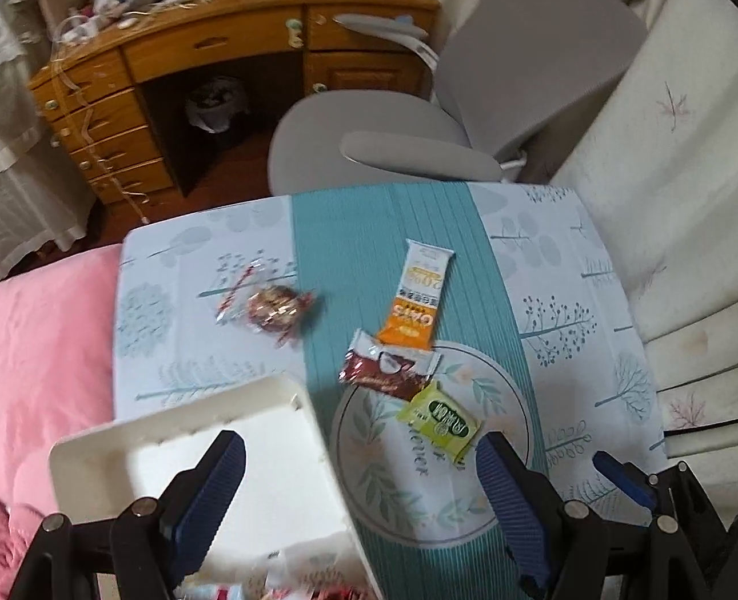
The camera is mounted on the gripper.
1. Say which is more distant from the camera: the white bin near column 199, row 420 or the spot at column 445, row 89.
The spot at column 445, row 89.
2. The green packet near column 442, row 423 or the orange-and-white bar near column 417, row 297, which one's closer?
The green packet.
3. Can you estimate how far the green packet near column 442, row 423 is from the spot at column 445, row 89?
76.5 cm.
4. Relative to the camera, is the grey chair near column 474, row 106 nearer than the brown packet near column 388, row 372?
No.
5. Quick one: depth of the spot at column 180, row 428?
26.3 cm.
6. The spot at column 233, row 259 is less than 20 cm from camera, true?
No.
